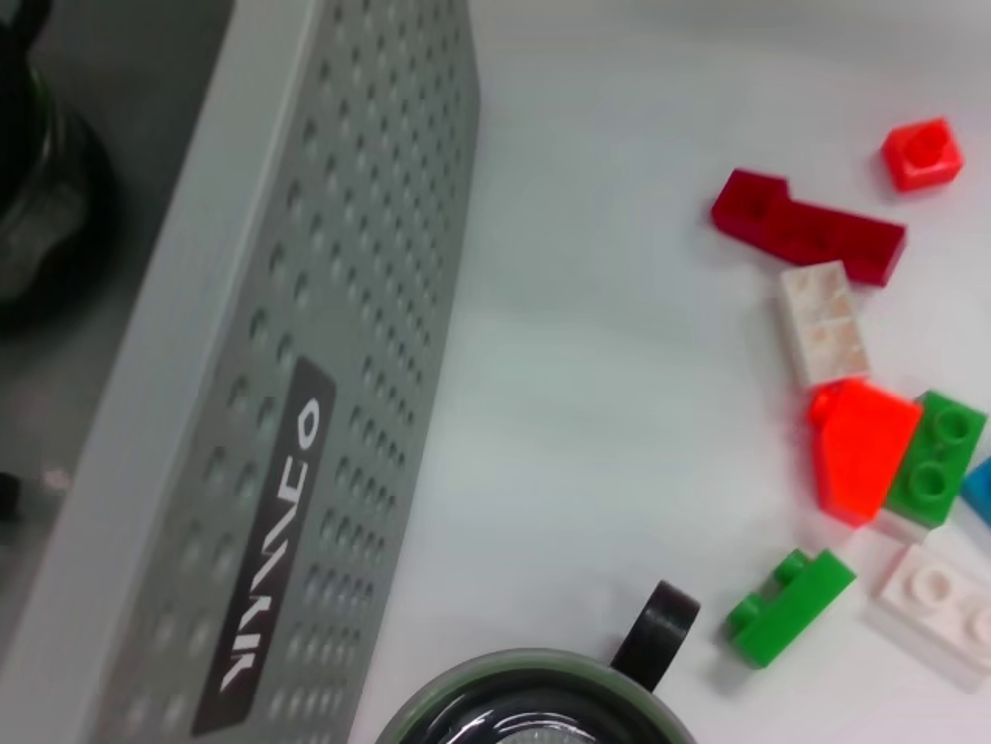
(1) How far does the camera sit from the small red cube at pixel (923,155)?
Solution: approx. 0.259 m
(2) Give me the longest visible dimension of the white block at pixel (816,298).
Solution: approx. 0.031 m
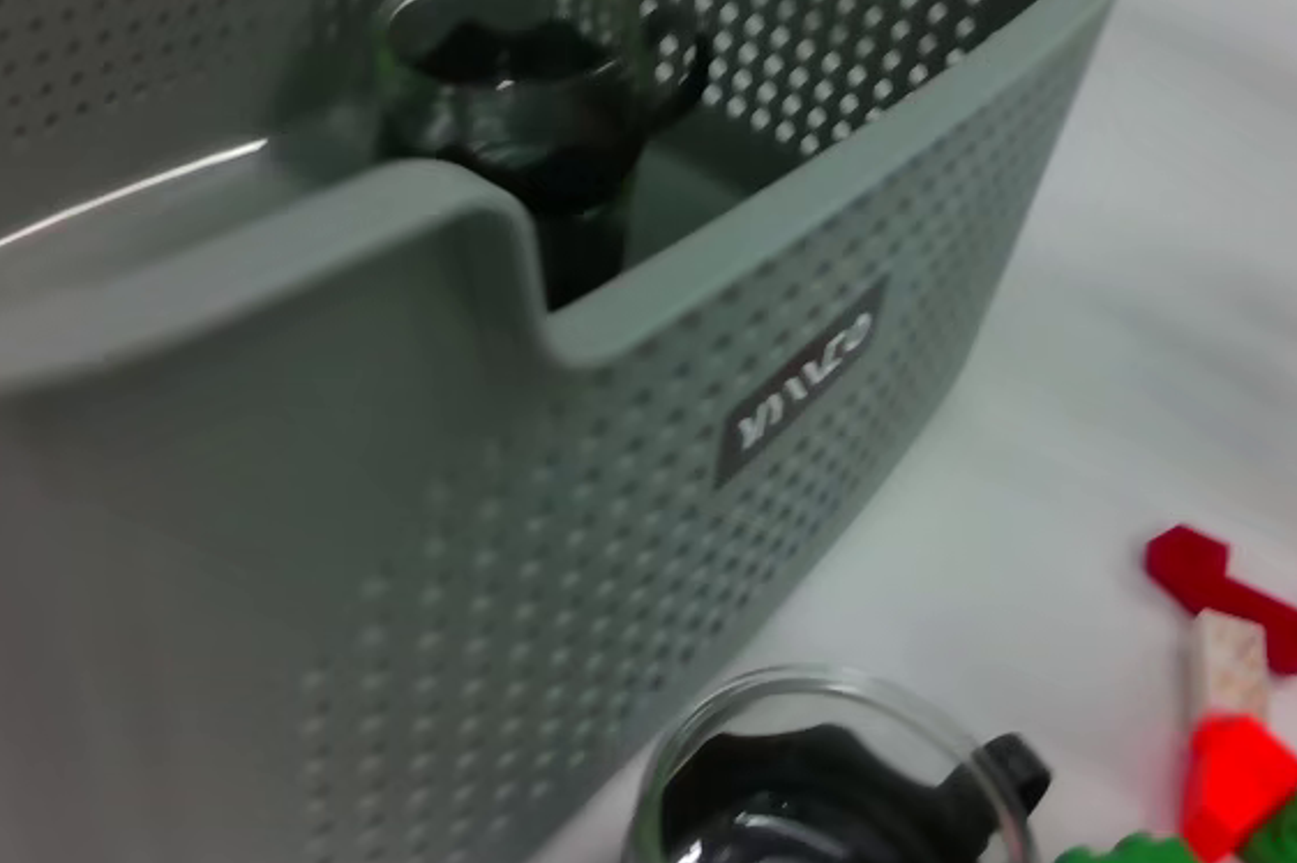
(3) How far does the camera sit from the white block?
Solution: approx. 0.357 m
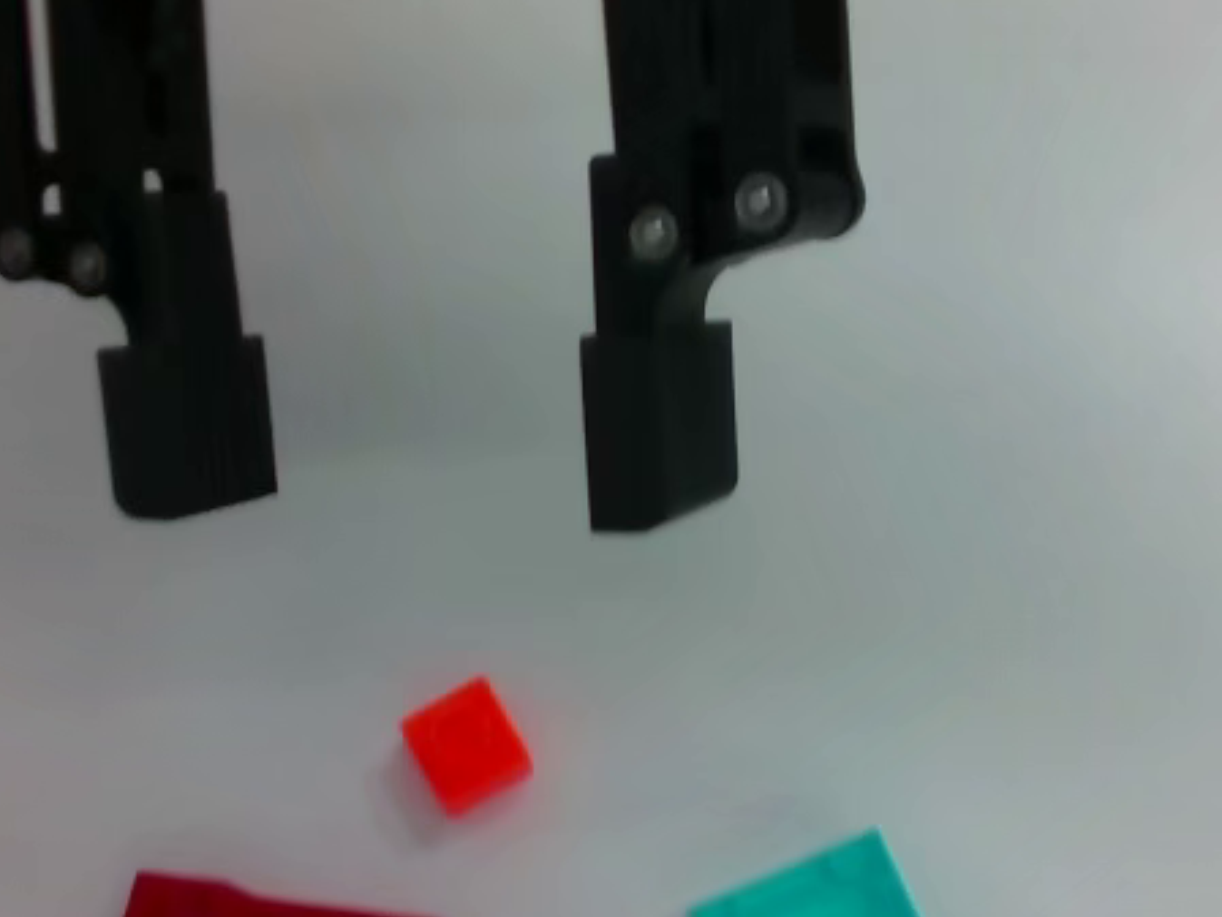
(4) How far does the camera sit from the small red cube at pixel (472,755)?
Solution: approx. 0.256 m
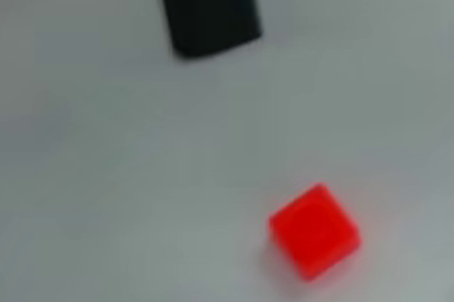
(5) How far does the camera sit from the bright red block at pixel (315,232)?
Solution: approx. 0.279 m
